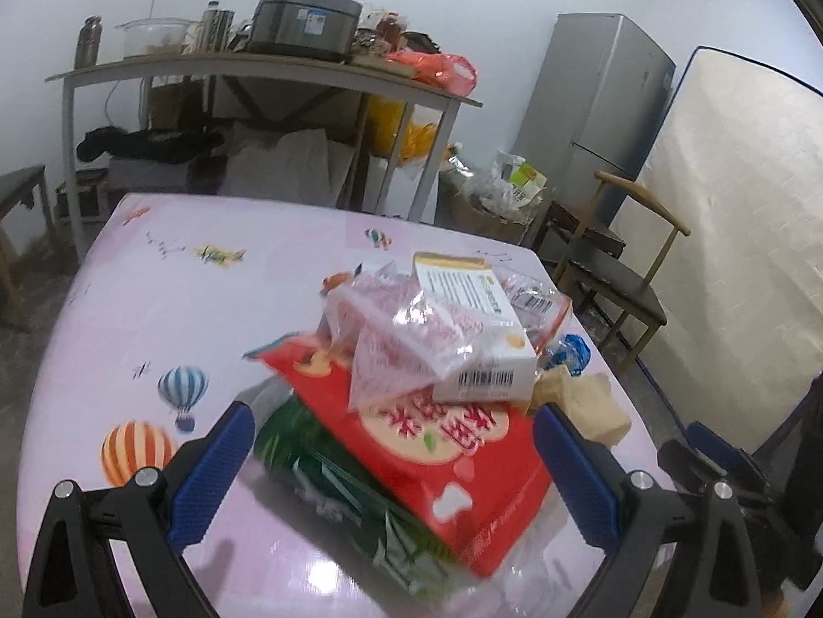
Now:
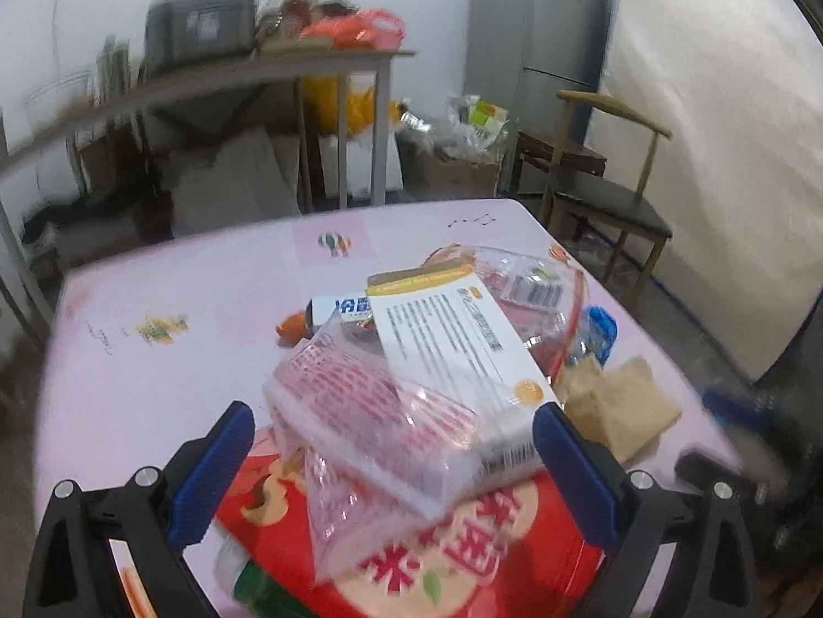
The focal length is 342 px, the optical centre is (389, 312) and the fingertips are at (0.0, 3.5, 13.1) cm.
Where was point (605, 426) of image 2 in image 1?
[566, 410]
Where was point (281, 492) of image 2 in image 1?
[326, 361]
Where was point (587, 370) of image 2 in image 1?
[559, 370]
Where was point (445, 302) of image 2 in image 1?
[468, 278]
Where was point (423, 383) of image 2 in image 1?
[447, 310]
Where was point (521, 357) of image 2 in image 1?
[513, 321]
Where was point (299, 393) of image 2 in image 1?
[364, 292]
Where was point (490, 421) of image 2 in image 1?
[488, 343]
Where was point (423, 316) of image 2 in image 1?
[452, 282]
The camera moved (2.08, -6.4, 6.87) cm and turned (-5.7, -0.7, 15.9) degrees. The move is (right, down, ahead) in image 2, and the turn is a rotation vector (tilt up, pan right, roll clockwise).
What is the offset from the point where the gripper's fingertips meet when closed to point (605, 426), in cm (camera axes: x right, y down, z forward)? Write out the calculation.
In image 1: (566, 410)
Lens distortion: too large to triangulate
Depth ≈ 18.4 cm
Right of the camera ≈ 14.3 cm
Down from the camera ≈ 7.5 cm
From the fingertips = (right, down, depth) - fingertips = (14.3, 7.5, 18.4) - (0.0, 3.5, 13.1) = (14.3, 4.0, 5.3) cm
Between the fingers? no
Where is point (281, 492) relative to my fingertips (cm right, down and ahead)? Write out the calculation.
In image 1: (326, 361)
Lens distortion: too large to triangulate
Depth ≈ 13.6 cm
Right of the camera ≈ -4.9 cm
Down from the camera ≈ 8.2 cm
From the fingertips = (right, down, depth) - fingertips = (-4.9, 8.2, 13.6) - (0.0, 3.5, 13.1) = (-4.9, 4.7, 0.5) cm
Between the fingers? no
